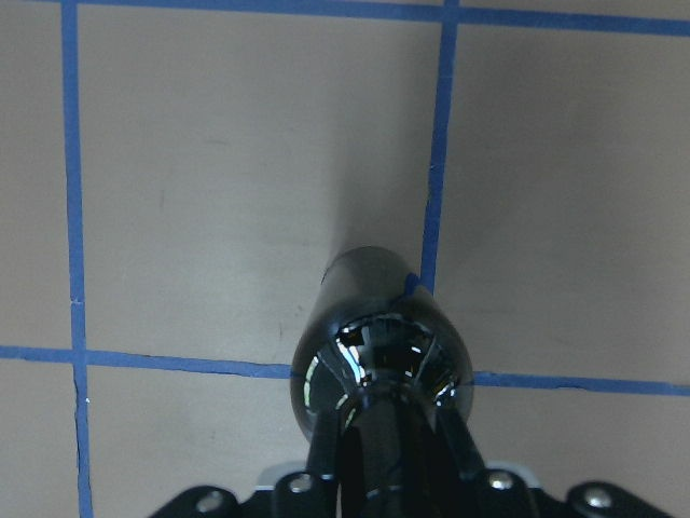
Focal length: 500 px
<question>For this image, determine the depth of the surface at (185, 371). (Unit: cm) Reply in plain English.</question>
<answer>Measured from the camera, the surface at (185, 371) is 35.6 centimetres away.</answer>
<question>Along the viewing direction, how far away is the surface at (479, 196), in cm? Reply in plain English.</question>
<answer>The z-distance from the camera to the surface at (479, 196) is 33.1 centimetres.</answer>
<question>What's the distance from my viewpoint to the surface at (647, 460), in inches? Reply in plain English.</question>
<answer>The estimated depth of the surface at (647, 460) from the camera is 14.3 inches.</answer>
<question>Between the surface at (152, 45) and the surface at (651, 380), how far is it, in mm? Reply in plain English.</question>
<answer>Straight-line distance, the surface at (651, 380) to the surface at (152, 45): 407 millimetres.</answer>
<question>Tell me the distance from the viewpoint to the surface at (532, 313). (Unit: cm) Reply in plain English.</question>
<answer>The camera sees the surface at (532, 313) at a depth of 34.5 centimetres.</answer>
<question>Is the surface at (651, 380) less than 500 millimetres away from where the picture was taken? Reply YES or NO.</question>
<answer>YES</answer>
